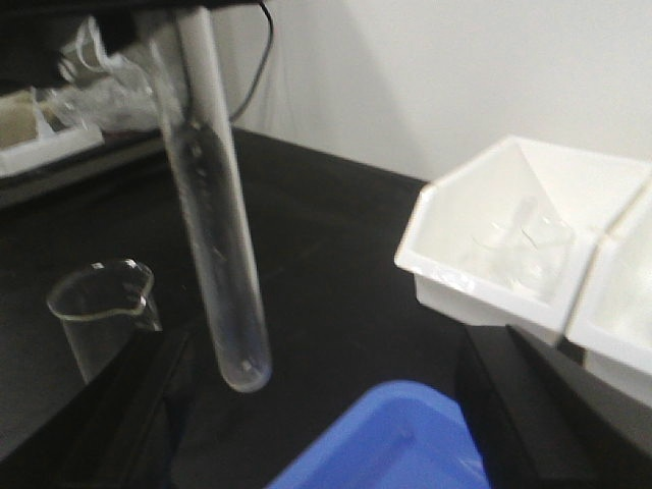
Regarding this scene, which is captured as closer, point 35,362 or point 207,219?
point 207,219

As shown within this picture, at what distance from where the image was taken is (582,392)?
0.263 feet

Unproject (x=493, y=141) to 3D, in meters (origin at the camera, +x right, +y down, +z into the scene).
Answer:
(0.223, -0.122, 0.684)

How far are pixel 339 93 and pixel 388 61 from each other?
0.117 metres

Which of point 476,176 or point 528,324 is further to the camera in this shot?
point 476,176

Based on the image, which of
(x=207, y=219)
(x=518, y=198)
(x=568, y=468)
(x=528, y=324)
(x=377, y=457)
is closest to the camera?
(x=568, y=468)

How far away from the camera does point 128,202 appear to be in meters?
0.823

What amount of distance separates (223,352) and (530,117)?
583mm

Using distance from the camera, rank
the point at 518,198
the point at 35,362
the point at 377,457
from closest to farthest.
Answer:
the point at 377,457, the point at 35,362, the point at 518,198

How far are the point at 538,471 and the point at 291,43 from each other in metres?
0.882

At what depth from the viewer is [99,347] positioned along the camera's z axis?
385 millimetres

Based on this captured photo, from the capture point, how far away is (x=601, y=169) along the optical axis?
1.820 ft

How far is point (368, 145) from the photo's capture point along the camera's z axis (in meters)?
0.841

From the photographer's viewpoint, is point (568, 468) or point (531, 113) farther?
point (531, 113)

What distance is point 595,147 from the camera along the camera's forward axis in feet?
1.965

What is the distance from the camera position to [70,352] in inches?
19.96

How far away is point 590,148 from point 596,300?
11.24 inches

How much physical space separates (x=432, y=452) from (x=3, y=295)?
525mm

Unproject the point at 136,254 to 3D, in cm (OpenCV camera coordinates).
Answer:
(-25.7, 3.0, 67.5)

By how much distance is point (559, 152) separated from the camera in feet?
1.910

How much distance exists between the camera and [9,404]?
449 mm

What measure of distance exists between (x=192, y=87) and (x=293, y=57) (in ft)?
2.623

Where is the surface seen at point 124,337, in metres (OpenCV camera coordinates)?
(-0.156, 0.081, 0.387)
